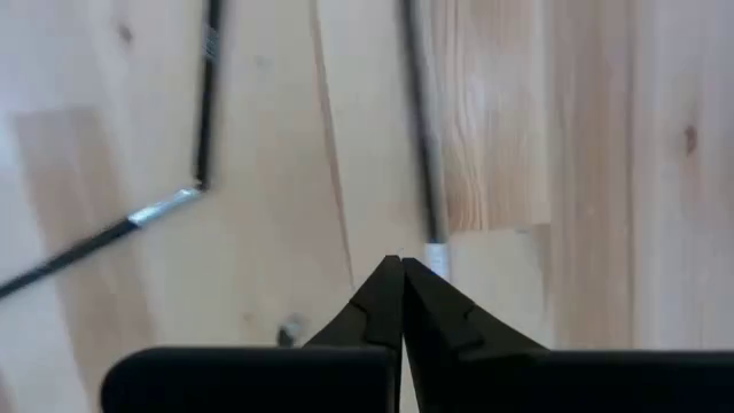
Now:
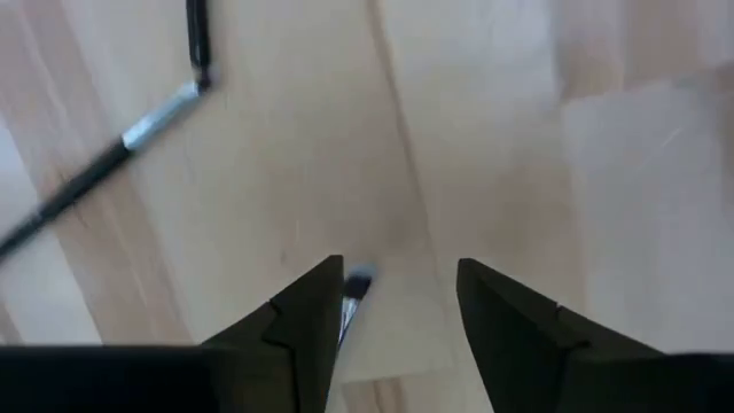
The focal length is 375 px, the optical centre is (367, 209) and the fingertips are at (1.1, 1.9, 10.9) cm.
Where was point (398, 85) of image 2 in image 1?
[343, 200]
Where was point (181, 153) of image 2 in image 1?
[175, 233]
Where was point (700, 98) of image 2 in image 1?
[531, 246]
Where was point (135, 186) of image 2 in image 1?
[134, 250]
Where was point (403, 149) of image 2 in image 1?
[342, 247]
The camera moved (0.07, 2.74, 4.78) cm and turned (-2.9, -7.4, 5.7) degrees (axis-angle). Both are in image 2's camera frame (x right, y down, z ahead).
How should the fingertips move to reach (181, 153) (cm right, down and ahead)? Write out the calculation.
In image 1: (175, 233)
Lens distortion: small
Without the rotation = (175, 233) rotated by (2.9, 7.4, -5.7) degrees = (235, 229)
Parallax in y = 229 - 153 = 76 px
Pixels from centre = 229 - 209 = 20 px
Depth = (focal length * move down - pixels from centre * move ahead) / parallax = (375 * 2.74 - 20 * 4.78) / 76 = (1027.5 - 95.6) / 76 = 931.9 / 76 = 12.3 cm
Right of the camera = (x - centre x) * depth / focal length = (181 - 367) * 12.3 / 375 = -6.1 cm
Down from the camera = (y - centre y) * depth / focal length = (153 - 209) * 12.3 / 375 = -1.8 cm
Offset = (right, down, depth) - fingertips = (-6.1, -1.8, 12.3) - (1.1, 1.9, 10.9) = (-7.2, -3.7, 1.4) cm
If I closed now, would that point be between the fingertips? no
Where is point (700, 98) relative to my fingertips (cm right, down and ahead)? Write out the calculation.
In image 1: (531, 246)
Lens distortion: small
Without the rotation = (531, 246) rotated by (2.9, 7.4, -5.7) degrees = (594, 209)
Parallax in y = 209 - 98 = 111 px
Pixels from centre = 209 - 209 = 0 px
Depth = (focal length * move down - pixels from centre * move ahead) / parallax = (375 * 2.74 - 0 * 4.78) / 111 = (1027.5 - 0) / 111 = 1027.5 / 111 = 9.3 cm
Right of the camera = (x - centre x) * depth / focal length = (700 - 367) * 9.3 / 375 = 8.3 cm
Down from the camera = (y - centre y) * depth / focal length = (98 - 209) * 9.3 / 375 = -2.8 cm
Offset = (right, down, depth) - fingertips = (8.3, -2.8, 9.3) - (1.1, 1.9, 10.9) = (7.2, -4.7, -1.6) cm
If I closed now, would that point be between the fingertips? no
